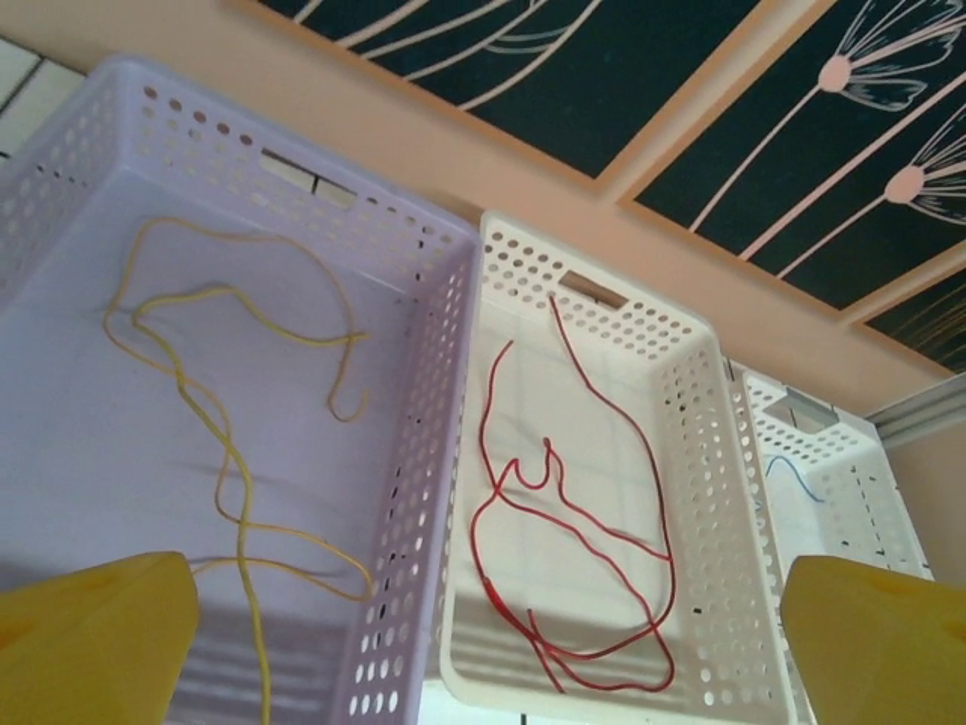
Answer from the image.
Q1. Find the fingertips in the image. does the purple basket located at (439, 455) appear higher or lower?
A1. The purple basket located at (439, 455) is higher in the image.

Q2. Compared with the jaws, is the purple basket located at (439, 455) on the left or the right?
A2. It's left for the purple basket located at (439, 455).

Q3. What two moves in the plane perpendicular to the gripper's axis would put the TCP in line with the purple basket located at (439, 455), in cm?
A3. Shift 3 cm to the left and 12 cm down.

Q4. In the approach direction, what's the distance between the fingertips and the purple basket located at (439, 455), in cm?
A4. Looks like 21 cm.

